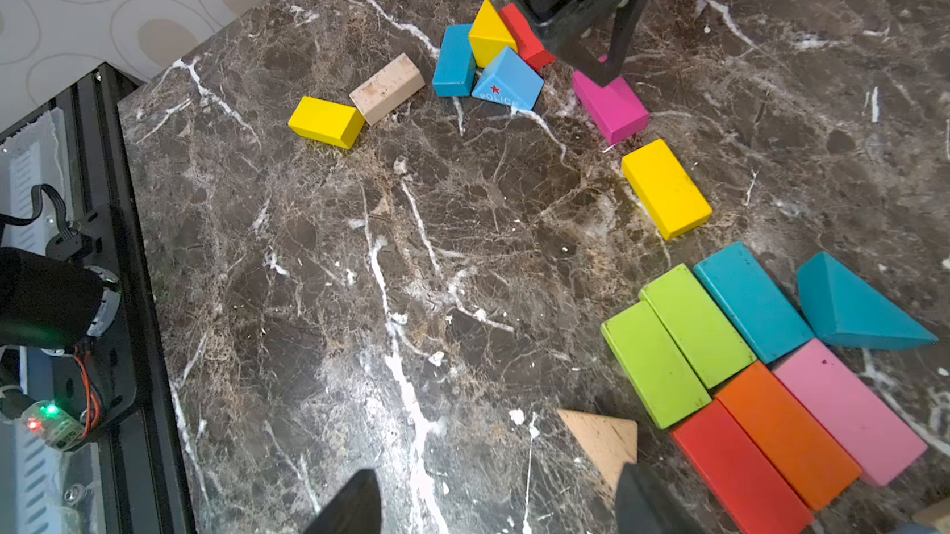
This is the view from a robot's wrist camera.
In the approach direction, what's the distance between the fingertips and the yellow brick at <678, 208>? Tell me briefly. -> About 16.7 centimeters, forward only.
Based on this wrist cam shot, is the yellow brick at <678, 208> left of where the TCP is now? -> No
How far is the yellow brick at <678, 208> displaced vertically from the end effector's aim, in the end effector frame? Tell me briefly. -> 1.3 centimeters up relative to the gripper axis.
